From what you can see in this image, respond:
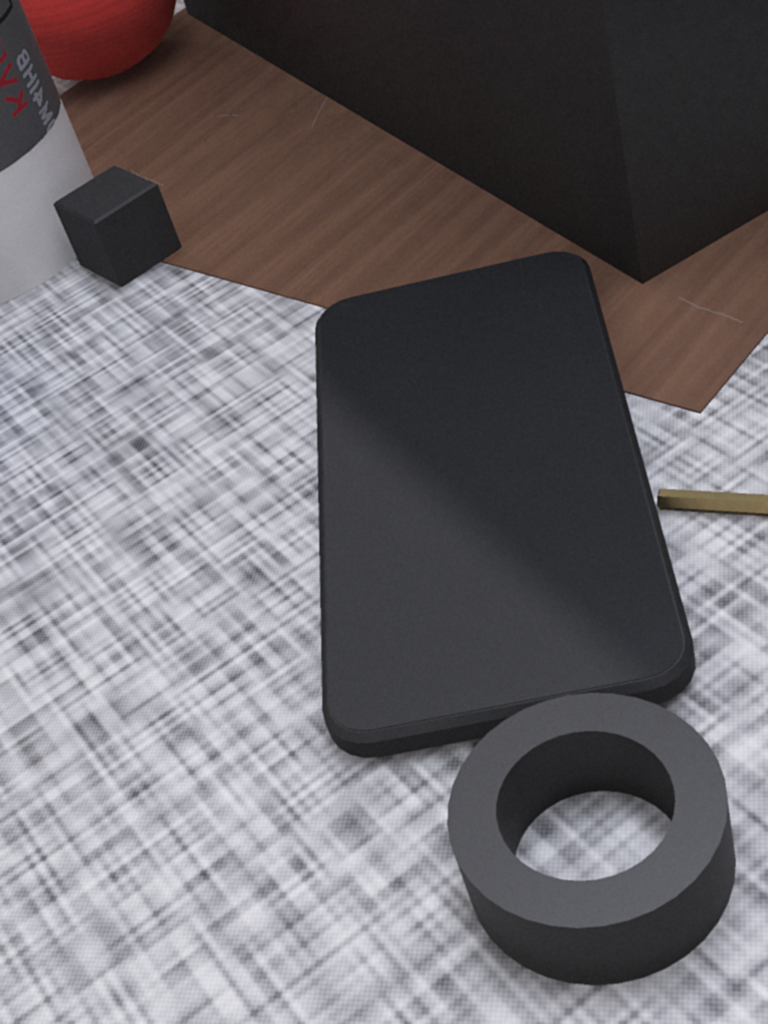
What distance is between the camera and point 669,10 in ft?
1.180

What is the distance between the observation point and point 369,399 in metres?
0.379

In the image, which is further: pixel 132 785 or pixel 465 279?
pixel 465 279

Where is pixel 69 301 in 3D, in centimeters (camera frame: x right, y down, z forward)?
(-10.0, -6.7, 46.9)

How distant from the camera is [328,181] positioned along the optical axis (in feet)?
1.588

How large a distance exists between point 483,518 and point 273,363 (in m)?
0.106

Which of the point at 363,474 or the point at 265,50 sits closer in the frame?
the point at 363,474

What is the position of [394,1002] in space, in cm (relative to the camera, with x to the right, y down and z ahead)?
(0.2, 8.8, 26.4)

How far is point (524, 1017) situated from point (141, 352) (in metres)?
0.246

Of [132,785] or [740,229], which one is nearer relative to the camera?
[132,785]

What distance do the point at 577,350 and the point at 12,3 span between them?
214 millimetres

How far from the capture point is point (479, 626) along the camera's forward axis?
313mm

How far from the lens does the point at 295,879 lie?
288 mm

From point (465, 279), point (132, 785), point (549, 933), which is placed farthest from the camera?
point (465, 279)

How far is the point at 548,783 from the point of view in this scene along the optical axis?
0.282 meters

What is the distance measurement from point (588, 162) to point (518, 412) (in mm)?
79

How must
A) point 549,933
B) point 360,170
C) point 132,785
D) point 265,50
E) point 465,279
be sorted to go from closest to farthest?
point 549,933, point 132,785, point 465,279, point 360,170, point 265,50

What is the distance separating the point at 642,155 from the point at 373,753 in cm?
17.5

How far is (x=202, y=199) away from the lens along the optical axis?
49.5 cm

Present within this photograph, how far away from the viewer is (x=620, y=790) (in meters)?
0.284

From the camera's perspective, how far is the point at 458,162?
46.3 centimetres

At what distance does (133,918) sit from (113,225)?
9.35 inches

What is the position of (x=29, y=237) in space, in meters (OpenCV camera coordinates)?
(-0.113, -0.088, 0.470)
